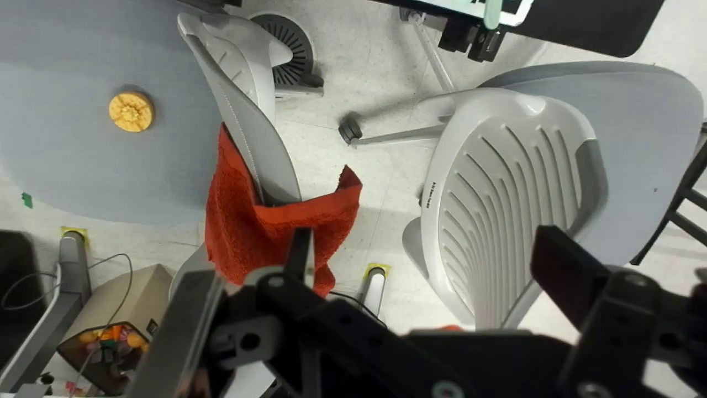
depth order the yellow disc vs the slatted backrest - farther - the yellow disc
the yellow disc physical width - 78 mm
